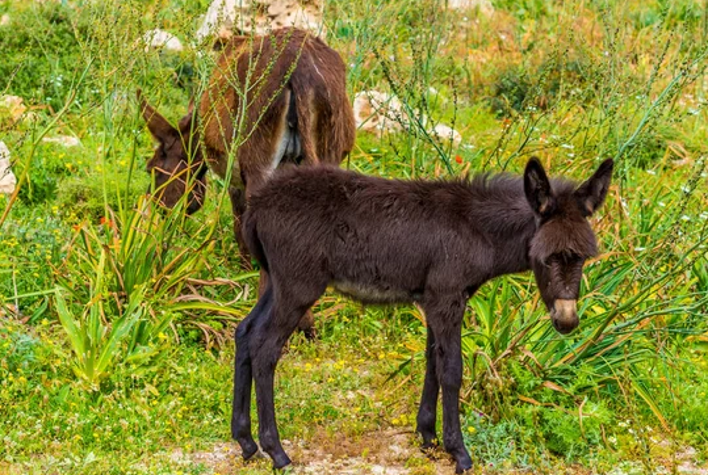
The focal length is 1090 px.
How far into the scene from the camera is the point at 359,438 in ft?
20.5

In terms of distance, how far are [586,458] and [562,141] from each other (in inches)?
108

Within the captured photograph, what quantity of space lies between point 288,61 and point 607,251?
8.18 feet

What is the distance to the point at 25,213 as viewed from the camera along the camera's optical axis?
8968mm

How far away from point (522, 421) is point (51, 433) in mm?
2662

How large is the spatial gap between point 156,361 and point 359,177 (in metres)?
1.79

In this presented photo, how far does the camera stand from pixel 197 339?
7.44 metres

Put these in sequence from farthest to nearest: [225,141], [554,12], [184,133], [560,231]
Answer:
[554,12]
[184,133]
[225,141]
[560,231]

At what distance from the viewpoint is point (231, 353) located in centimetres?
723

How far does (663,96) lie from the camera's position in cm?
682

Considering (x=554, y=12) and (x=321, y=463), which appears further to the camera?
(x=554, y=12)

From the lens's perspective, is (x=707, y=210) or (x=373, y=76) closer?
(x=707, y=210)

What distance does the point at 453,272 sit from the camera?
5.85 m

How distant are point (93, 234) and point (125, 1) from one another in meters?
1.60

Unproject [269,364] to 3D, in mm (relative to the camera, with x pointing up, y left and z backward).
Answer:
(-685, 455, -5904)

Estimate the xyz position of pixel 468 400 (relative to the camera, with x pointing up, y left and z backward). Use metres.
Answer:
(-0.97, -0.68, -6.47)

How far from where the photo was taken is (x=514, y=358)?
6.57 meters

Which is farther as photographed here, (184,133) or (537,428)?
(184,133)

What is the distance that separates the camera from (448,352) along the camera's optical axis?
5.86 meters

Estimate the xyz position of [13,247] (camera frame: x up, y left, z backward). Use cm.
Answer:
(-7, 245, -784)

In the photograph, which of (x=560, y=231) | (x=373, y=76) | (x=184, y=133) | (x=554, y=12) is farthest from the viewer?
(x=554, y=12)

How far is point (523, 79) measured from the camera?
1114cm

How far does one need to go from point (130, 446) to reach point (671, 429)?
3.13 m
